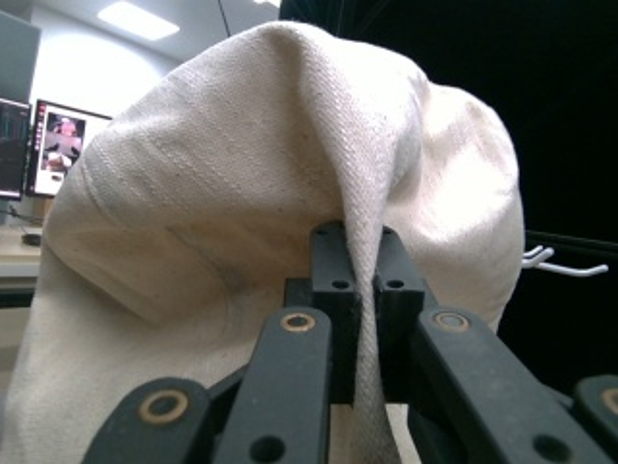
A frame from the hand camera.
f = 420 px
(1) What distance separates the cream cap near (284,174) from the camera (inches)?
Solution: about 4.4in
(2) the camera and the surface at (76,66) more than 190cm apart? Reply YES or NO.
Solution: YES
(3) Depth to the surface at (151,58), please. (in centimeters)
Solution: about 429.7cm
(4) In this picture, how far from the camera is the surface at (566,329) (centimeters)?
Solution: about 111.6cm
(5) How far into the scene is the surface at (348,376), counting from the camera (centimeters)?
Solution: about 8.4cm
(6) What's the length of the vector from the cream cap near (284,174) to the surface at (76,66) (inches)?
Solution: about 177.4in
